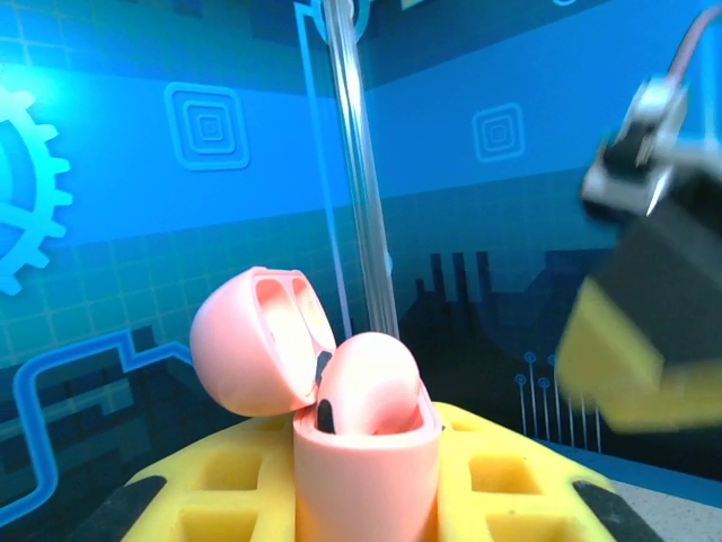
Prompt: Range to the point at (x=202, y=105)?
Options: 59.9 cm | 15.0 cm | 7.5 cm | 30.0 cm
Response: 59.9 cm

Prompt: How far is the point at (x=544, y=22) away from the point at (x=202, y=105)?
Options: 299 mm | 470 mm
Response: 470 mm

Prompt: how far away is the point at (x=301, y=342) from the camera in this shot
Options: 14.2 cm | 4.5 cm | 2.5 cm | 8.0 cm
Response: 8.0 cm

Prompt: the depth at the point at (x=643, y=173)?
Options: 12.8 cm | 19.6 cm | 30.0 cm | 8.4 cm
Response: 19.6 cm

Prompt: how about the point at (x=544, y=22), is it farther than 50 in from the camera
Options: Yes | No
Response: No

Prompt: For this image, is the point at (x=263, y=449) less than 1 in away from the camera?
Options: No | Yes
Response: No

